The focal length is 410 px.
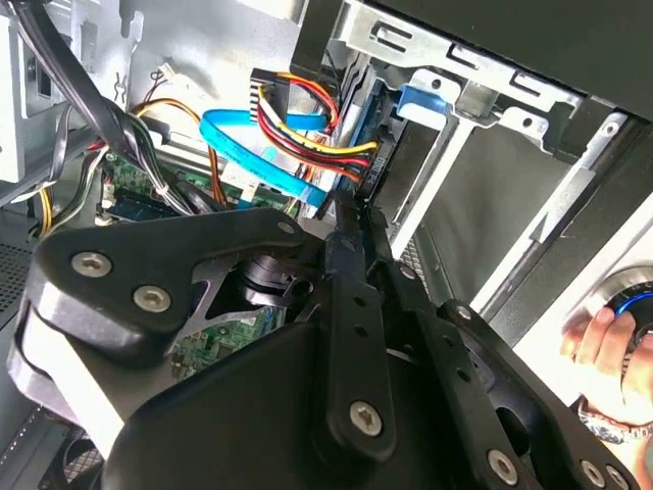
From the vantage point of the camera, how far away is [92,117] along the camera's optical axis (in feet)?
0.594

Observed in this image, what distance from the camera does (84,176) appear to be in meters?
0.309

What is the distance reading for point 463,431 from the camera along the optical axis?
69 mm

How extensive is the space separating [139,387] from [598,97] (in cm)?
14.3

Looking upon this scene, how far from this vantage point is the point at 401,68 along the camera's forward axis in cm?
14.2

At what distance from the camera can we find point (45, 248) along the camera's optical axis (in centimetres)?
6.8

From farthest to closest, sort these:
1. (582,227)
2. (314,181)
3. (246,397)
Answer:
(314,181) > (582,227) > (246,397)

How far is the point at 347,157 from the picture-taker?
0.503ft

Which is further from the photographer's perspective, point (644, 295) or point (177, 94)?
point (644, 295)

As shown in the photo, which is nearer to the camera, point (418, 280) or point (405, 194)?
point (418, 280)

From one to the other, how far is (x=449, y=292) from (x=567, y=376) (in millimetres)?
302

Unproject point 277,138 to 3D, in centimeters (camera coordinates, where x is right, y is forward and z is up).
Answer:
(-1.9, 15.9, 4.1)

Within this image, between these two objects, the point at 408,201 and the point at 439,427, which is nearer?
the point at 439,427

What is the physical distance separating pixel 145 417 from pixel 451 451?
0.164 ft

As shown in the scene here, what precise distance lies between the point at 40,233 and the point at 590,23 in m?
0.377

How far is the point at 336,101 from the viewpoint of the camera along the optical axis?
0.211 m

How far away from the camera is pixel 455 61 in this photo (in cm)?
12.2

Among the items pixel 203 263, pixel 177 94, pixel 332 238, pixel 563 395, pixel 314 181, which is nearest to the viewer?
pixel 203 263

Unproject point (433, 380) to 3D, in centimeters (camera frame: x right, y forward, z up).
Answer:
(2.2, 8.2, -2.8)

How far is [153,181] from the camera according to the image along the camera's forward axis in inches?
9.32

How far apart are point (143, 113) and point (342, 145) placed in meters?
0.204

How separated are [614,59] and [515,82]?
2.6 centimetres

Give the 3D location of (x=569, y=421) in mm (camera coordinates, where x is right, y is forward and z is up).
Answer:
(55, 90, -40)
